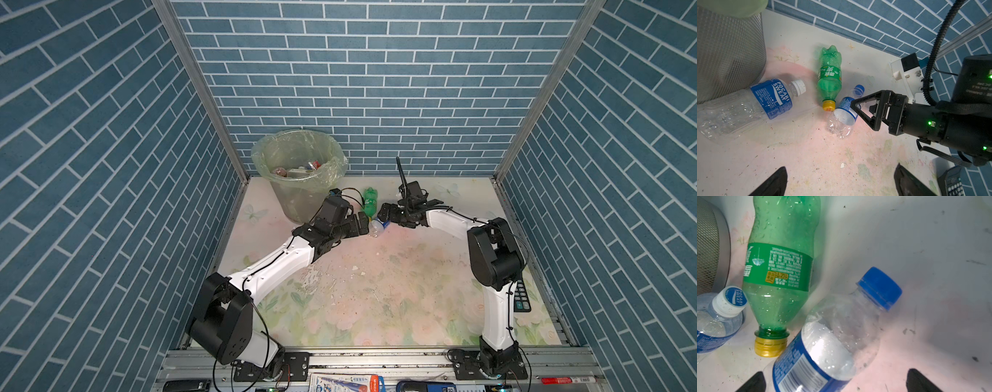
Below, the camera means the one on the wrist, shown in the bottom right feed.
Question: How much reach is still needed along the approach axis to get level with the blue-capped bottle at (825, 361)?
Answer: 6 mm

